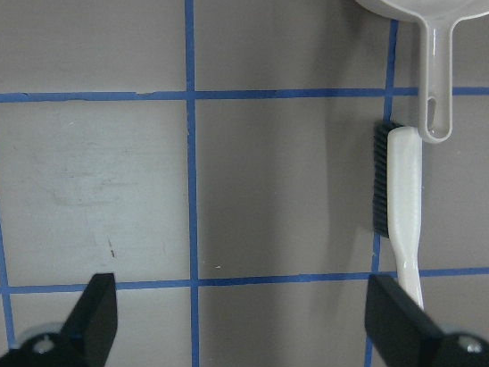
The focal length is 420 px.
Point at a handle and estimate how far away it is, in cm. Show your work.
Position in the image: (436, 88)
Opposite edges: (435, 142), (437, 22)
Span in the image = √((437 - 435)² + (142 - 22)²) = 120 px
True span ≈ 12.6 cm
Distance = focal length × true span / span in the image = 420 × 12.6 / 120 = 44.1 cm
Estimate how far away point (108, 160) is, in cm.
50.1
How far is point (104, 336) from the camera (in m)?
0.129
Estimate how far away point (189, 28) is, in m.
0.476
